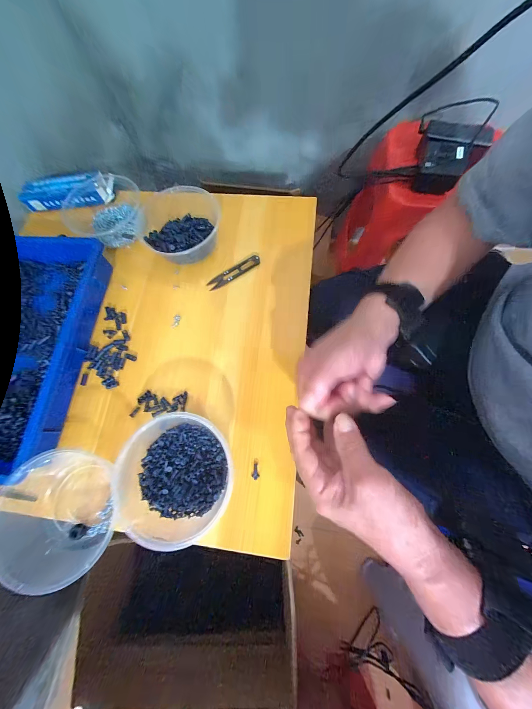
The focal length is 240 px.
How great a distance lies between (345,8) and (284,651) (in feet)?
4.521

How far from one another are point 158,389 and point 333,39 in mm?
689

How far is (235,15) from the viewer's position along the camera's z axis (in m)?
0.389

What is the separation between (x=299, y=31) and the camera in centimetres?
40.3

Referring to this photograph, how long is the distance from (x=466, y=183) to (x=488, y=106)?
577 mm

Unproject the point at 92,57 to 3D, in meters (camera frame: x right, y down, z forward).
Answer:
(-0.390, -0.667, 0.528)

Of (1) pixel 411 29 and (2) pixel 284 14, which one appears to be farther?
(1) pixel 411 29

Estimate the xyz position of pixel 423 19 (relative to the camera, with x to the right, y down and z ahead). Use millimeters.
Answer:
(292, -622, 436)

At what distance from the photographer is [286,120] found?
62.4 centimetres

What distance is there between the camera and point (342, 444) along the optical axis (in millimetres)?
210

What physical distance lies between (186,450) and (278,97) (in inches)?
31.10

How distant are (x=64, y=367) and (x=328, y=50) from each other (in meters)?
0.742

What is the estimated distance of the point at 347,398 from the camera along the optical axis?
236 millimetres

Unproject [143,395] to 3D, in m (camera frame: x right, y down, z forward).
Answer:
(-0.188, 0.063, 0.361)

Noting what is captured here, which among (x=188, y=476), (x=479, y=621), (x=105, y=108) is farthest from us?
(x=105, y=108)

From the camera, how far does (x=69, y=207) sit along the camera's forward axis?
0.465m

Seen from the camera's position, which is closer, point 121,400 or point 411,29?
point 121,400

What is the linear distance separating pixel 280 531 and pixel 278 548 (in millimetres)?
19

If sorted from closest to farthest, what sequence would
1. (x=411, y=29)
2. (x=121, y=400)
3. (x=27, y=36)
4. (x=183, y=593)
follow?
(x=121, y=400), (x=411, y=29), (x=27, y=36), (x=183, y=593)

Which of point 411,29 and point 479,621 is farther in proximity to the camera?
point 411,29

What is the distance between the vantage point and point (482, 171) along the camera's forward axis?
8.55 inches

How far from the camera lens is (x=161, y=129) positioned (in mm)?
678

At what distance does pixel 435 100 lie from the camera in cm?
60.0
